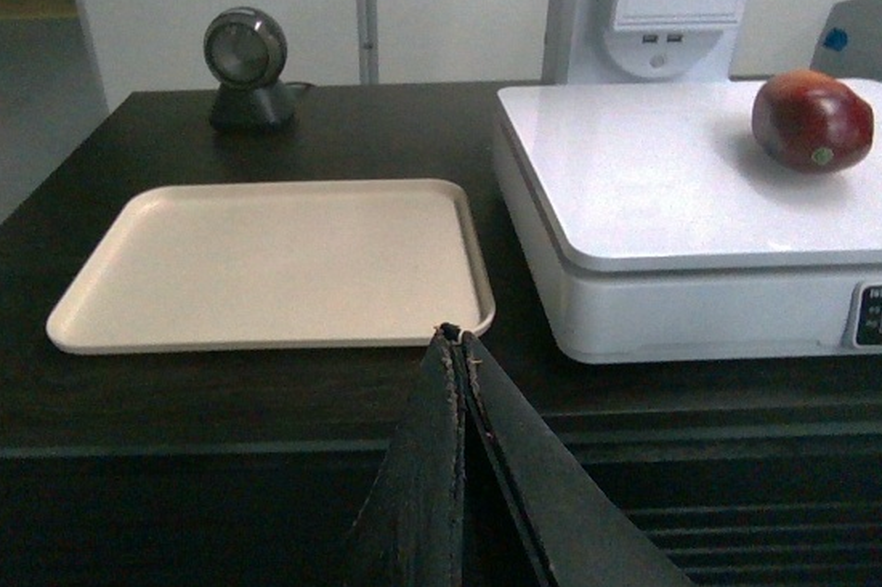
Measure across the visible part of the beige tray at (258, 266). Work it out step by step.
True span ≈ 30.4 cm
Edges: (80, 271), (481, 260)
Span in the image = √((481 - 80)² + (271 - 260)²) = 401 px
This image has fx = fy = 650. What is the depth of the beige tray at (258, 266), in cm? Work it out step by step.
Distance = focal length × true span / span in the image = 650 × 30.4 / 401 = 49.3 cm
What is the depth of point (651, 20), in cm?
60.1
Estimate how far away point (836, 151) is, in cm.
39.1
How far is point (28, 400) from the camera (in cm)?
39.3
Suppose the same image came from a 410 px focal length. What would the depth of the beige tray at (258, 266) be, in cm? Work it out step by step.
Distance = focal length × true span / span in the image = 410 × 30.4 / 401 = 31.1 cm
